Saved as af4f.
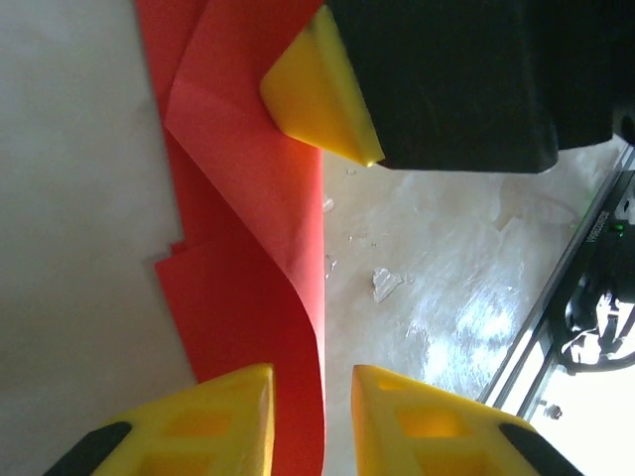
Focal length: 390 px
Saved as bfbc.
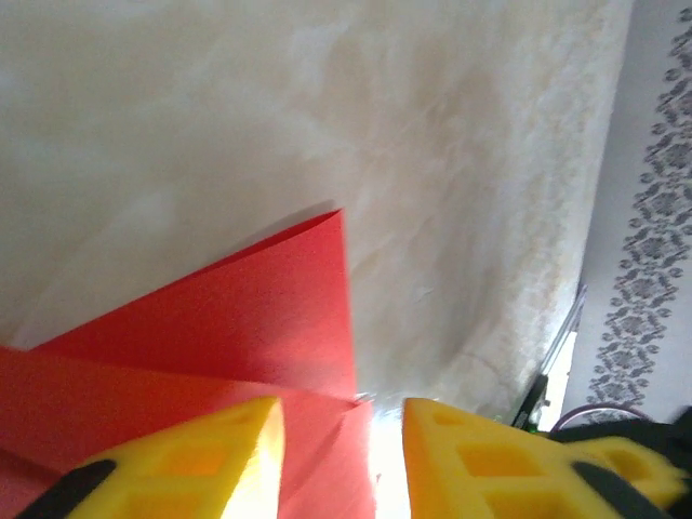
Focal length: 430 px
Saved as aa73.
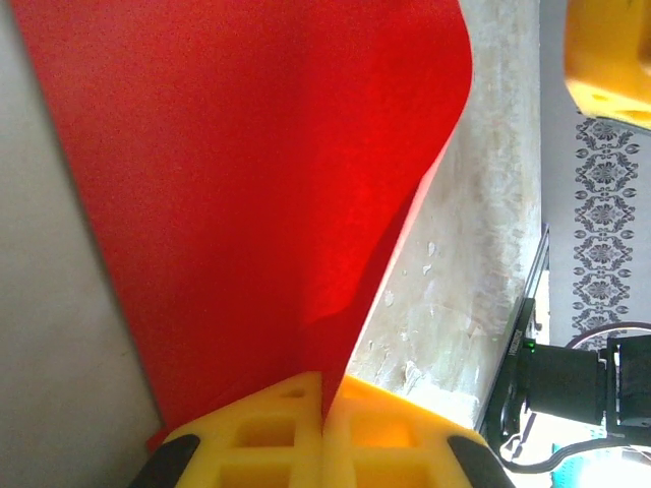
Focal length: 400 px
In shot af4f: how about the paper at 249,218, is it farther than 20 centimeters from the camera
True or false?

False

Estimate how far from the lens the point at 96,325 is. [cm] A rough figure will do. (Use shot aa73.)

6

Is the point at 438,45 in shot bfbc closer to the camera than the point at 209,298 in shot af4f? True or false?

False

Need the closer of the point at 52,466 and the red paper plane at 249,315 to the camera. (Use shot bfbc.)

point at 52,466

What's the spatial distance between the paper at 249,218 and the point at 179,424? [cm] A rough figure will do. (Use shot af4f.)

5

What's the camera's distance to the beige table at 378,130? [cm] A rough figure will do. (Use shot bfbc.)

12

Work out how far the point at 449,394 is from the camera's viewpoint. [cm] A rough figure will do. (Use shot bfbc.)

23

